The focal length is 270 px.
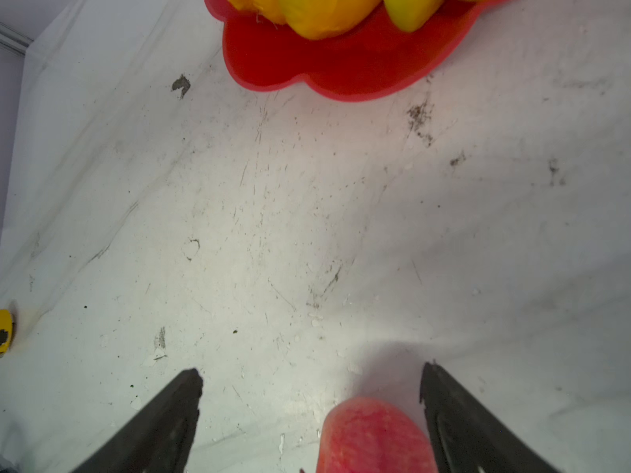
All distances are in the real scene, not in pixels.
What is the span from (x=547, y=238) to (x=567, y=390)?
6.5 centimetres

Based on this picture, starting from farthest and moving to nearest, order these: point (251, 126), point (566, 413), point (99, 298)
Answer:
point (99, 298)
point (251, 126)
point (566, 413)

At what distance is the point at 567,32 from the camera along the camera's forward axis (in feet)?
0.45

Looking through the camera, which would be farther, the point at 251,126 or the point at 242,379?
the point at 251,126

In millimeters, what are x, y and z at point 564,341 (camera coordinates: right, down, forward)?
(115, 45, 128)

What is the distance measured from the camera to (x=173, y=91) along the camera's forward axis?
0.28 meters

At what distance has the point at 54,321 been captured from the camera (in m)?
0.36

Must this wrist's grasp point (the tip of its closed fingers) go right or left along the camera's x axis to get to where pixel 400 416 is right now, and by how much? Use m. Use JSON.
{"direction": "right", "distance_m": 0.044}

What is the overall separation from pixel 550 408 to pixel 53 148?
0.65 meters

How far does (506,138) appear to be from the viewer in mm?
144

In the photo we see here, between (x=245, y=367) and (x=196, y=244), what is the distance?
11.1cm

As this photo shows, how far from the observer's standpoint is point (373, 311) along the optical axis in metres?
0.17

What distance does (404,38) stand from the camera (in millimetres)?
169

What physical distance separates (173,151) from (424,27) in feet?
0.81

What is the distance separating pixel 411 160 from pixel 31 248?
587 millimetres

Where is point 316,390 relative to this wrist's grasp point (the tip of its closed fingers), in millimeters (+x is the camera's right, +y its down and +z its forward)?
(4, 48, 84)

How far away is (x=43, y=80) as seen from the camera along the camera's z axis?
478 millimetres

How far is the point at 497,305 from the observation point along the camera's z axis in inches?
5.51

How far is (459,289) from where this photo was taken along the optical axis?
5.83 inches

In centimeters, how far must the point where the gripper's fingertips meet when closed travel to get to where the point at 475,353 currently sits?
9.9

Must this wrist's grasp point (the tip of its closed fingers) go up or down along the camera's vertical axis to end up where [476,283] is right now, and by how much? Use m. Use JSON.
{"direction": "up", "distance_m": 0.024}

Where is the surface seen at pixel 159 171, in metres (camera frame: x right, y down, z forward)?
(-0.170, -0.066, 0.282)

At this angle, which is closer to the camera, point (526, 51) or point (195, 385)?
point (195, 385)

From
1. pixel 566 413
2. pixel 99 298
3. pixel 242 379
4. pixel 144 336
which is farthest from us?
pixel 99 298

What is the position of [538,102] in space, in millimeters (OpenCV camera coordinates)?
(116, -65, 139)

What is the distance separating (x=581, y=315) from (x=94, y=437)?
428 mm

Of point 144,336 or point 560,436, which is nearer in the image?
point 560,436
